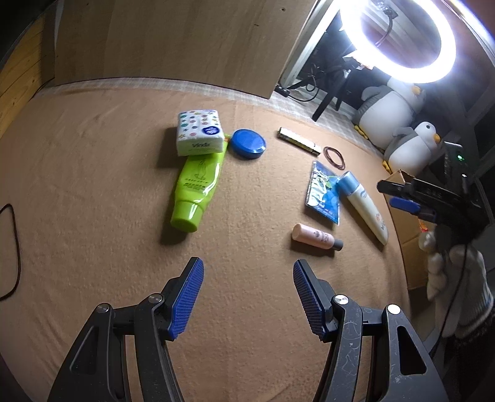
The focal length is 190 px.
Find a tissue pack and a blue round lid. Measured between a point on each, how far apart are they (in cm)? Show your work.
Tissue pack: at (200, 133), depth: about 19.7 cm
Blue round lid: at (247, 144), depth: about 25.3 cm
Difference across the image: about 5.4 cm
Depth difference = 25.3 - 19.7 = 5.6 cm
Straight-line distance = sqrt(difference across the image^2 + depth difference^2) = sqrt(5.4^2 + 5.6^2) = 7.8 cm
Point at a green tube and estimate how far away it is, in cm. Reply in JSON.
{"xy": [198, 189], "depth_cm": 18.9}
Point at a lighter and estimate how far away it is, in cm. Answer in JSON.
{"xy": [299, 141], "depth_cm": 30.5}
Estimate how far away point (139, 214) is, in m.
0.175
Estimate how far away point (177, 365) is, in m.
0.123
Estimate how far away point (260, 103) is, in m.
0.349
